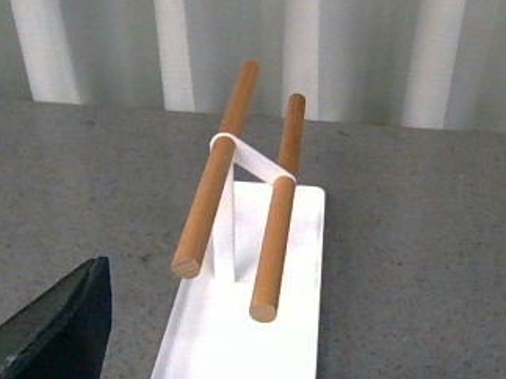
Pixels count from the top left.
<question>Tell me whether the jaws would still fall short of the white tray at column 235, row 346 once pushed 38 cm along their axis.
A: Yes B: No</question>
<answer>B: No</answer>
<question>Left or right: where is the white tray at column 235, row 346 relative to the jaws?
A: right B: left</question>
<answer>B: left</answer>
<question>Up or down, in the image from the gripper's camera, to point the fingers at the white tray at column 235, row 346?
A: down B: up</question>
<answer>A: down</answer>
